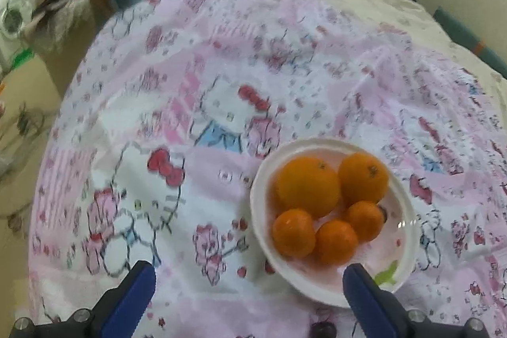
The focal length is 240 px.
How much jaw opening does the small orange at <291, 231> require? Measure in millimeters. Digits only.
38
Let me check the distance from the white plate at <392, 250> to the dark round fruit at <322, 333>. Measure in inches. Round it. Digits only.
5
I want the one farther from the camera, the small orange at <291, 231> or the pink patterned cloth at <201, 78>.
pink patterned cloth
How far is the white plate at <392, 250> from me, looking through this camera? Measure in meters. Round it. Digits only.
0.23
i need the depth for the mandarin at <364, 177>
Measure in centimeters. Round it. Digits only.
23
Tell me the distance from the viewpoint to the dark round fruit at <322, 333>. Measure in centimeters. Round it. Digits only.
18
